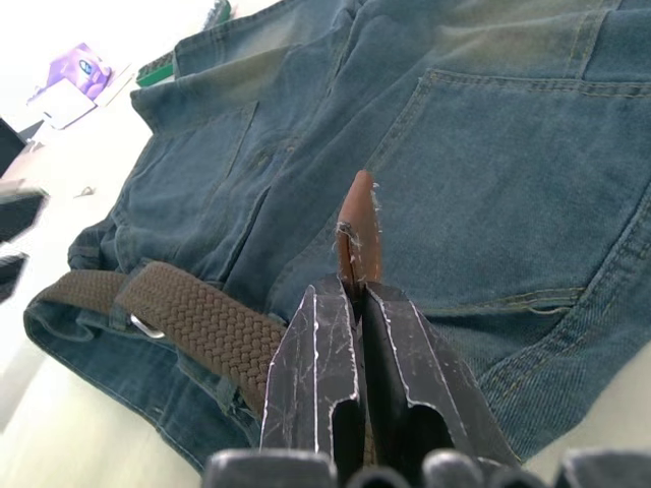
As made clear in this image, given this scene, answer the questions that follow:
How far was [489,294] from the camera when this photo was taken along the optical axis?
0.167 m

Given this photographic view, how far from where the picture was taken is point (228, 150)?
1.133 feet

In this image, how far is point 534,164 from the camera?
0.194m

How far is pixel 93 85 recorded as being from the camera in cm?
65.9

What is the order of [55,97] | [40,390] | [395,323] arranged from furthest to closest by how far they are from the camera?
[55,97] > [40,390] > [395,323]

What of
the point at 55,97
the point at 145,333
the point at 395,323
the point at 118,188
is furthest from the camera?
the point at 55,97

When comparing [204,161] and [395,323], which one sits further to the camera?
[204,161]

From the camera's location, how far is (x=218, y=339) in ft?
0.611

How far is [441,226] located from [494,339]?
0.067 meters

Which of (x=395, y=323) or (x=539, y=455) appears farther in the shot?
(x=539, y=455)

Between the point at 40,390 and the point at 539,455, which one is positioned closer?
the point at 539,455

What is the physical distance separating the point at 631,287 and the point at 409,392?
0.132m

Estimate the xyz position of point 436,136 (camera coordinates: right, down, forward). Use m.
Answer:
(0.064, -0.063, 0.233)

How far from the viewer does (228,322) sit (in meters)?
0.191

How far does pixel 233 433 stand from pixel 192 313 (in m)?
0.060

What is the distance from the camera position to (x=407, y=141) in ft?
0.793

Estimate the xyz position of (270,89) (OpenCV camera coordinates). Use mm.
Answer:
(-52, -141, 362)

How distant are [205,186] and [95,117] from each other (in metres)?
0.428

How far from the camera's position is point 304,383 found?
0.060m

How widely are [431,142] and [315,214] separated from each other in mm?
80

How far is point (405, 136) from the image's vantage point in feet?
0.804

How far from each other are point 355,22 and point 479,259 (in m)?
0.240

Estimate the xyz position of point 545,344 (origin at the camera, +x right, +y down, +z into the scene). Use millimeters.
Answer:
(79, 36, 143)
